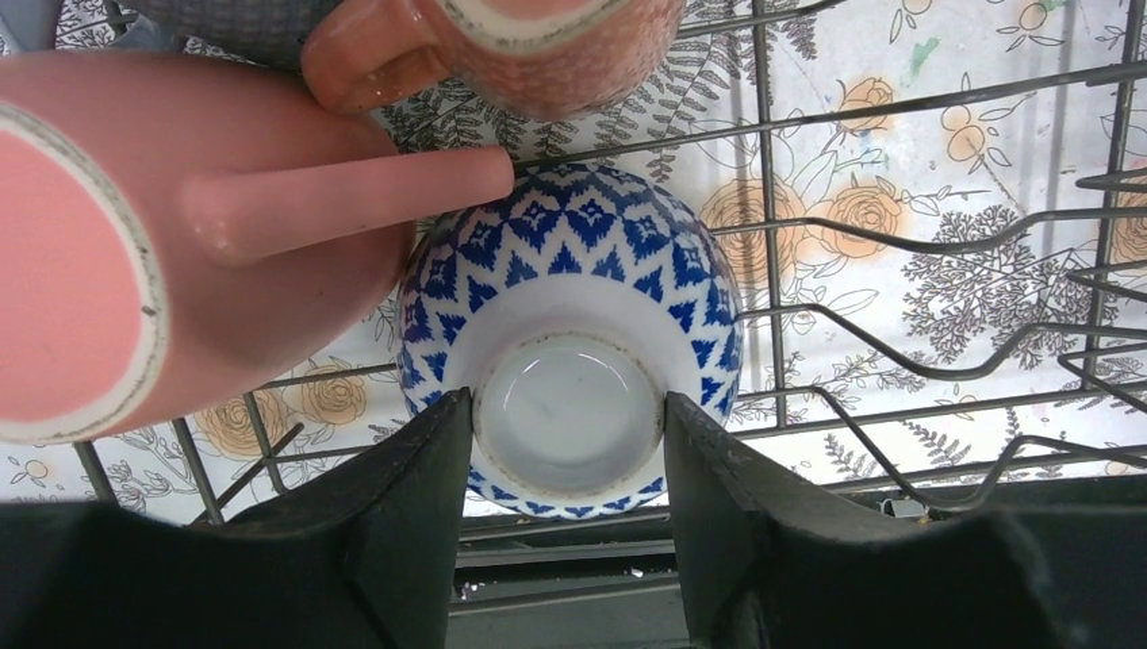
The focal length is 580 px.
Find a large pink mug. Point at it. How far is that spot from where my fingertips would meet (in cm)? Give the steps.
Where the fingertips would meet: pixel (567, 404), depth: about 14.9 cm
Large pink mug: pixel (213, 203), depth: about 9.3 cm
Ahead = object depth - fingertip depth = 9.3 - 14.9 = -5.6 cm
Right of the fingertips: about -5.7 cm
Down from the fingertips: about -3.9 cm
Straight-line distance = sqrt(ahead^2 + right^2 + down^2) = sqrt((-5.6)^2 + (-5.7)^2 + (-3.9)^2) = 8.9 cm
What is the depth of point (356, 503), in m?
0.077
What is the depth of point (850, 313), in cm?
22.1
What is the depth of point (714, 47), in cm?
19.4
